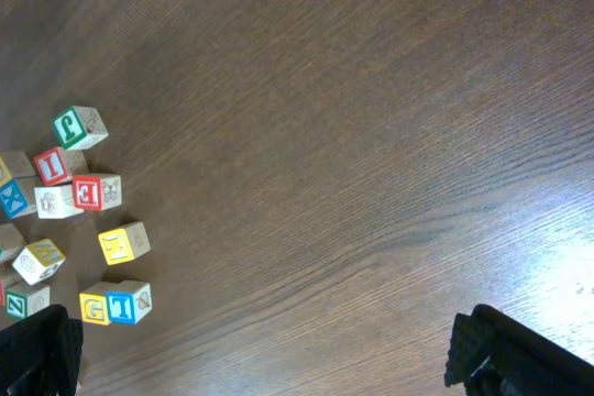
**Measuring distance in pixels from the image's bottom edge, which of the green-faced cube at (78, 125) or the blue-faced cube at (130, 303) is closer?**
the blue-faced cube

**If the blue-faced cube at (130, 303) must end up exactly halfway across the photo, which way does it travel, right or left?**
right

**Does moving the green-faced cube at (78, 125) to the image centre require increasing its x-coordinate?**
yes

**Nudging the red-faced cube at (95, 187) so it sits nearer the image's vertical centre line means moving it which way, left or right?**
right

